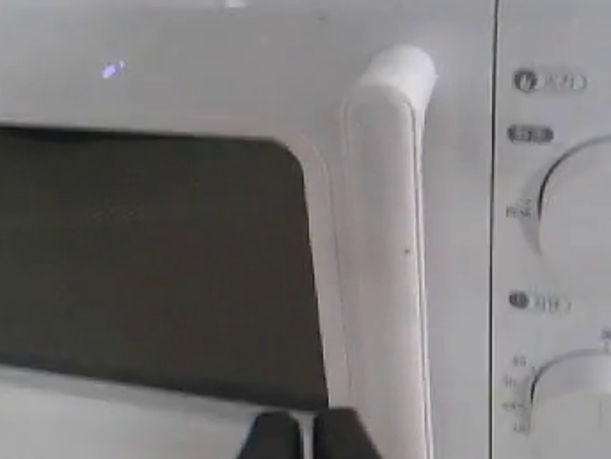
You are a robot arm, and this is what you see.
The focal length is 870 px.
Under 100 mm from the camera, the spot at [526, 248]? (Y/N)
N.
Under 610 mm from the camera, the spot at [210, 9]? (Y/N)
Y.
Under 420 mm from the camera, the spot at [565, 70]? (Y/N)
Y.
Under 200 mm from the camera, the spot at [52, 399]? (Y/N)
N.
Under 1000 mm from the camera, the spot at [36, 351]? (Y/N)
Y.
